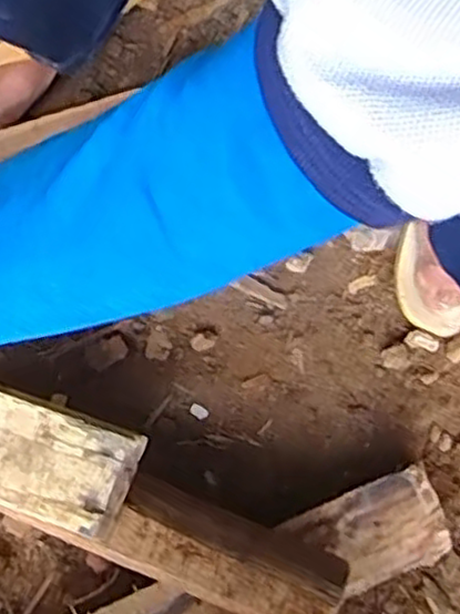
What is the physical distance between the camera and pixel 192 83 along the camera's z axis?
0.25 m

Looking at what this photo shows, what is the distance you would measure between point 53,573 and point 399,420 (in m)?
0.25

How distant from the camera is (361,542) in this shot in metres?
0.44

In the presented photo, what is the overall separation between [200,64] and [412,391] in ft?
1.06

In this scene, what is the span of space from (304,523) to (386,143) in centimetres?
30.6

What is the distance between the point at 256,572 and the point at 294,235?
0.703 feet

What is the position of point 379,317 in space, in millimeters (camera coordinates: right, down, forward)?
(103, 8, 527)

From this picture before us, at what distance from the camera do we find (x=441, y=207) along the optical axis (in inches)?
7.46

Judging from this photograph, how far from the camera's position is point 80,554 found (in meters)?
0.47

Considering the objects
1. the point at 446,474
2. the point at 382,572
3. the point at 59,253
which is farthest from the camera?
the point at 446,474

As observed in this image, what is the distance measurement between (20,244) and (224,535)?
8.15 inches

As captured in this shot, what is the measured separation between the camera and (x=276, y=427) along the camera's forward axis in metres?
0.50

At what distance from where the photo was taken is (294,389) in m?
0.51

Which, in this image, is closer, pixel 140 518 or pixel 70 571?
pixel 140 518

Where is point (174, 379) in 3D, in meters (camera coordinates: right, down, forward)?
(-0.037, 0.049, 0.506)

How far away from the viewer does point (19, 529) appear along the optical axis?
470 millimetres

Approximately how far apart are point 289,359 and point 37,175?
0.26m

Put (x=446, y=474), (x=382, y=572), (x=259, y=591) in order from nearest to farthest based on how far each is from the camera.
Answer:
(x=259, y=591), (x=382, y=572), (x=446, y=474)

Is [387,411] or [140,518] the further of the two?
[387,411]

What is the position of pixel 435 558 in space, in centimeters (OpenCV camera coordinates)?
(12.5, 15.3, 45.7)

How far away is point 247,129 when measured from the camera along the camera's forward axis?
0.23 meters

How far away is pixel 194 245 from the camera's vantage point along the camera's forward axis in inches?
10.38
